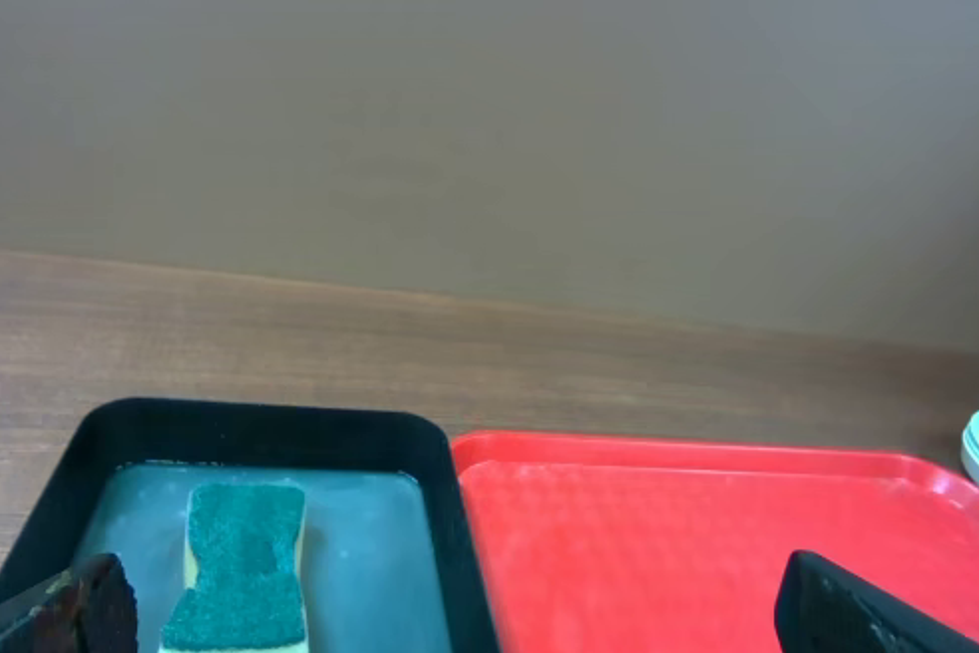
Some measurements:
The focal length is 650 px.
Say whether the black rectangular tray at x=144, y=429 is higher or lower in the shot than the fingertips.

In the shot, the black rectangular tray at x=144, y=429 appears higher than the fingertips.

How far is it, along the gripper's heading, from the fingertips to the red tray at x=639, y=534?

Roughly 22.4 cm.

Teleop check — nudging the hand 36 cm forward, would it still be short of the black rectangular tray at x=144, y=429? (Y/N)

N

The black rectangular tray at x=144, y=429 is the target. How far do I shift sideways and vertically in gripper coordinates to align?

It's 16.6 cm left and 11.2 cm down in the gripper's frame.

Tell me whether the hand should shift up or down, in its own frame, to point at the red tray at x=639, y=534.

In the gripper frame, pointing straight at the red tray at x=639, y=534 requires the gripper to move down.

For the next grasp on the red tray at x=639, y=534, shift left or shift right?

Easy: right.

